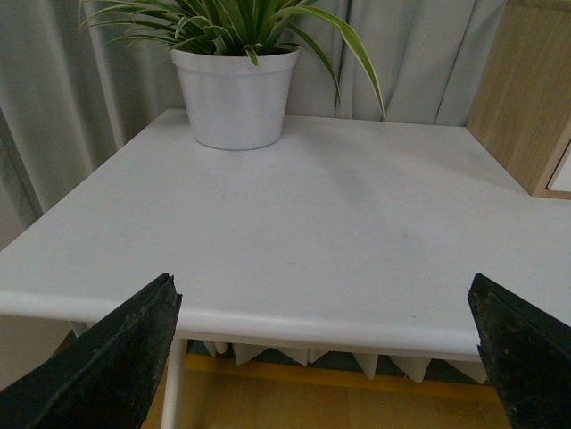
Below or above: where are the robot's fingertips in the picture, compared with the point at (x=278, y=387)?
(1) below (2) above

(2) above

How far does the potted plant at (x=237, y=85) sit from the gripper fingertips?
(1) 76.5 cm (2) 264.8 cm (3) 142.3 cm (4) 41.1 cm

(4) 41.1 cm

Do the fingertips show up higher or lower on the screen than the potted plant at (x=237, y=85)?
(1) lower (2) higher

(1) lower

